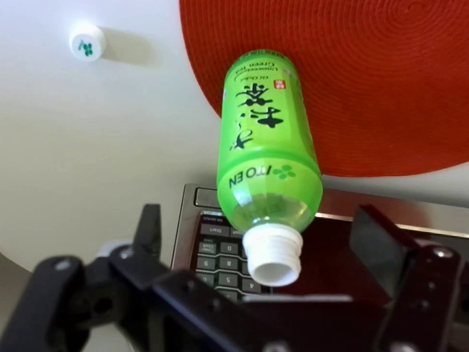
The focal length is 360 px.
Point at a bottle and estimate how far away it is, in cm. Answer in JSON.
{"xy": [267, 127], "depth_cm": 22.9}
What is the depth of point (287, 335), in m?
0.07
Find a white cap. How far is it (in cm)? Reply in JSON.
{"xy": [87, 43], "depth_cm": 32.5}
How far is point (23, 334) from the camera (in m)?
0.08
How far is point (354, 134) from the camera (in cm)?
35.9
